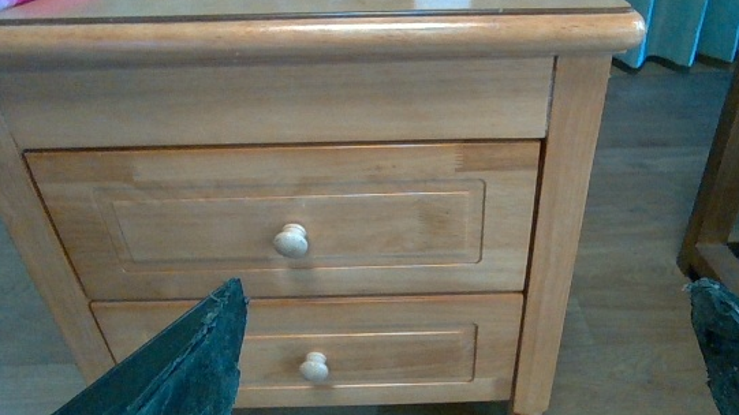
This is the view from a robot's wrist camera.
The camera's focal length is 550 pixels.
To touch the shallower drawer located at 387,355, the robot must shift its gripper one inch to the left, thirteen inches down and eleven inches forward.
